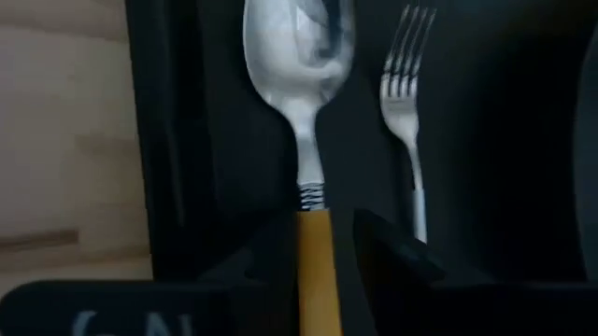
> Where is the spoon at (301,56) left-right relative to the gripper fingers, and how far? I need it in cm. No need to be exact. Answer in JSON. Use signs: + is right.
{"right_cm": -1}
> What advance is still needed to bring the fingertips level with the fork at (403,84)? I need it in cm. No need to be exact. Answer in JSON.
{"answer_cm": 5}
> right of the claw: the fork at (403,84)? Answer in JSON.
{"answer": true}
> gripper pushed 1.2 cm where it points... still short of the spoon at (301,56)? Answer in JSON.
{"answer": true}
